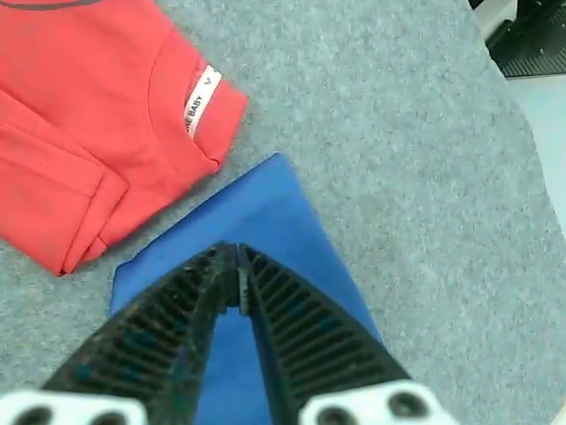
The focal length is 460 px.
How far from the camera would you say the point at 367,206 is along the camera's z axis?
350 mm

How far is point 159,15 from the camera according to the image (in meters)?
0.246

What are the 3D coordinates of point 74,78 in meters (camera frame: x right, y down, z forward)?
(-0.114, -0.073, 0.247)

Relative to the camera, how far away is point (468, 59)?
1.215ft

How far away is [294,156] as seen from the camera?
0.315m

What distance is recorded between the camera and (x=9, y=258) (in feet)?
0.813

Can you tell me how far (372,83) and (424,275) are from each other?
16.3 centimetres

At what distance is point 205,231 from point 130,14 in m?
0.126

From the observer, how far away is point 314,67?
0.311 metres

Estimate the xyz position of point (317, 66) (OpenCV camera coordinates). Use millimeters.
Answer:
(24, -99, 312)

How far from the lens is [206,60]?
27.7 cm

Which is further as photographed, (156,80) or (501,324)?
(501,324)

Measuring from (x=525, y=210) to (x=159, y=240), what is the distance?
1.101 feet

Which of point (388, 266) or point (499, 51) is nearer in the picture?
point (388, 266)

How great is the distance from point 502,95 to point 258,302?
36.0 centimetres

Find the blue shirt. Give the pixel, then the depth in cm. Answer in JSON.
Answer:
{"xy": [280, 212], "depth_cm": 29.2}

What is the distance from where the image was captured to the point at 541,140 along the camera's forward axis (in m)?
0.904

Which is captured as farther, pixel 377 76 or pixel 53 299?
pixel 377 76
